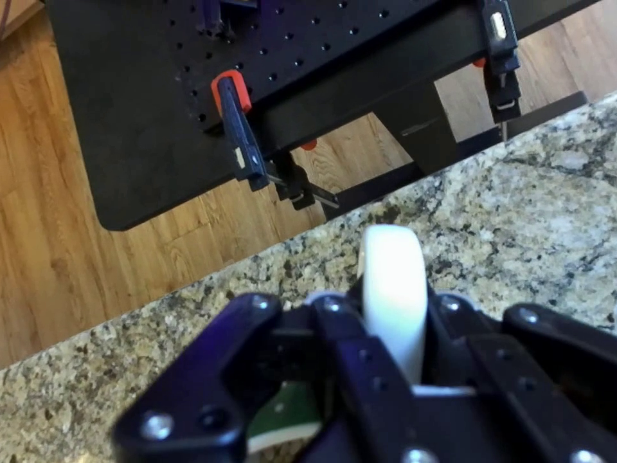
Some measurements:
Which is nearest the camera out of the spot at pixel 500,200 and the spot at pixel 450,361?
the spot at pixel 450,361
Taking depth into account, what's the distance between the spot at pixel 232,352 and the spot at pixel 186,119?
approx. 37.5 centimetres
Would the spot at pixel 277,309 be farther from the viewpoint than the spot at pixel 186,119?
no
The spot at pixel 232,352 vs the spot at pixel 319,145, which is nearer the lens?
the spot at pixel 232,352
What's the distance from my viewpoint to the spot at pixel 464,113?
approx. 113.8 centimetres
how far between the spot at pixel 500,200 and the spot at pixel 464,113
approx. 91.6 centimetres
